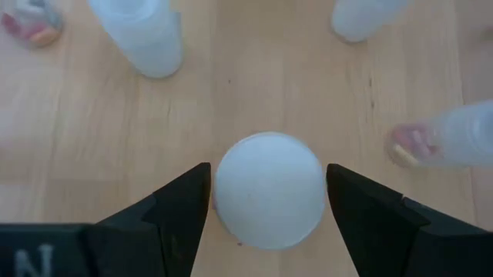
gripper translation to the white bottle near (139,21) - 0.055 m to the left, 0.065 m up and 0.020 m forward
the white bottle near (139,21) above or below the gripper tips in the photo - above
